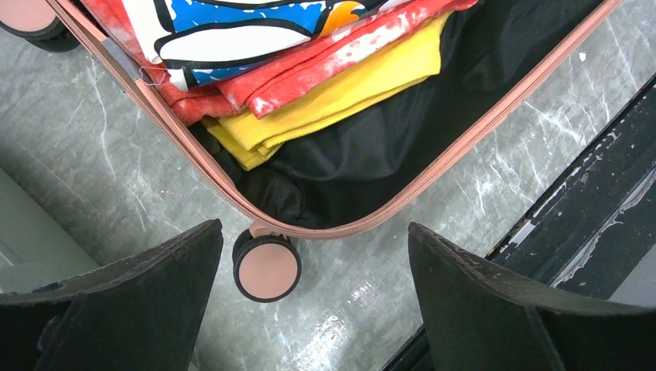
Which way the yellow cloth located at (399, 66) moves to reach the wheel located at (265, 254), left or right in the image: left.
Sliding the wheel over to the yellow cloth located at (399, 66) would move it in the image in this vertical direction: up.
